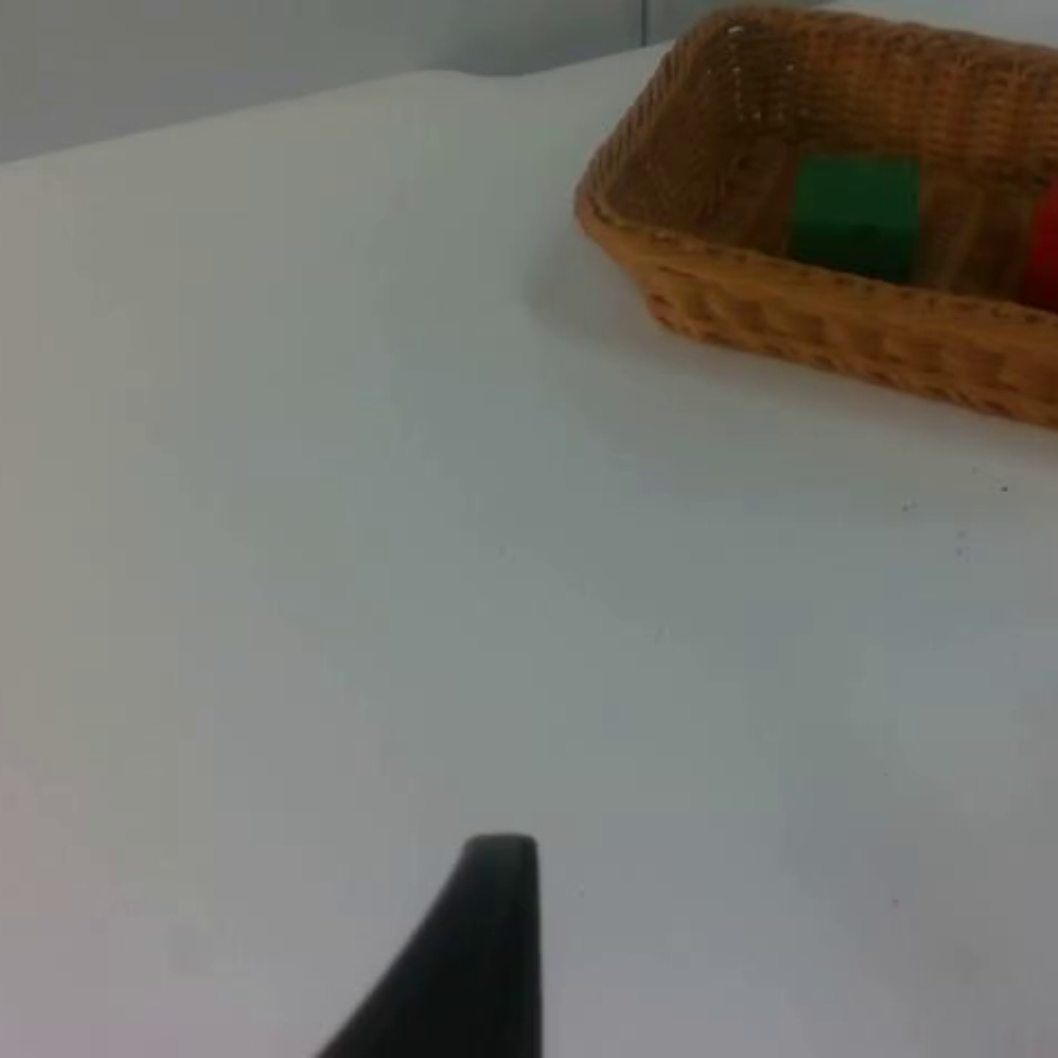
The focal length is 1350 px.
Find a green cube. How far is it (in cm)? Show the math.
Pixel: (854, 203)
Edge pixels: (794, 211), (917, 222)
Size in pixels = √((917 - 794)² + (222 - 211)²) = 123 px
Real size ≈ 4.8 cm
Depth = focal length × real size / size in pixels = 1350 × 4.8 / 123 = 52.7 cm
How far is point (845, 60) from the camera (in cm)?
63.6
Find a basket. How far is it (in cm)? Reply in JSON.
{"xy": [686, 188], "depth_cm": 62.0}
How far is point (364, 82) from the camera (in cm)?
73.7
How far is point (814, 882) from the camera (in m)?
0.426
